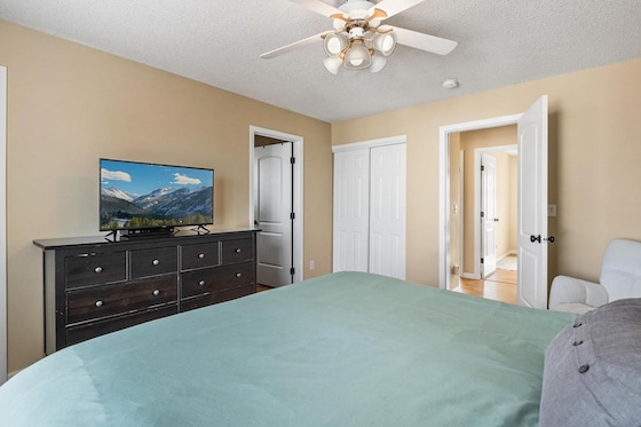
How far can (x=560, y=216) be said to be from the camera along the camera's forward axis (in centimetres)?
316

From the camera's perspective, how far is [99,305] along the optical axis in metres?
2.16

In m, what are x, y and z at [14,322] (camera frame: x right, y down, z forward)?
(-2.08, 0.74, 2.20)

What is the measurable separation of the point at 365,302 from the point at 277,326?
52 centimetres

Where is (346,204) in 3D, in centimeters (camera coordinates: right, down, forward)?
(38, -14, 487)

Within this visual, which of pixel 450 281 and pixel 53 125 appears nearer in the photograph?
pixel 53 125

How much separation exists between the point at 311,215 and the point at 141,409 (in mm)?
3878

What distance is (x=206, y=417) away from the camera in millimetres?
777

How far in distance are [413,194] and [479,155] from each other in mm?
1916

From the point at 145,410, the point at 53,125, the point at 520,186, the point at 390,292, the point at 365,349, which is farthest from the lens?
the point at 520,186

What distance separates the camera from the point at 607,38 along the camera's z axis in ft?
7.88

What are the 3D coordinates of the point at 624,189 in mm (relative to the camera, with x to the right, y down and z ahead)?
(2549, -205, 2825)

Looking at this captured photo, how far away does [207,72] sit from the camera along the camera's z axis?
2.98m

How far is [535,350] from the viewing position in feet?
3.81

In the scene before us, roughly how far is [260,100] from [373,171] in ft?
5.89

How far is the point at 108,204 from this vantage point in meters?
2.33

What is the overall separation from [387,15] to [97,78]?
226 centimetres

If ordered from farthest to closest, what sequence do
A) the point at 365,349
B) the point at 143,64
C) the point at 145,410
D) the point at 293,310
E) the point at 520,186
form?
1. the point at 520,186
2. the point at 143,64
3. the point at 293,310
4. the point at 365,349
5. the point at 145,410

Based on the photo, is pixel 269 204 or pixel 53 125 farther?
pixel 269 204

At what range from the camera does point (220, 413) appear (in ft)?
2.61

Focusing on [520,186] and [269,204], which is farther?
[269,204]

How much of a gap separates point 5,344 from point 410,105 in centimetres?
434

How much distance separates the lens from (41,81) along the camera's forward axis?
2279 mm
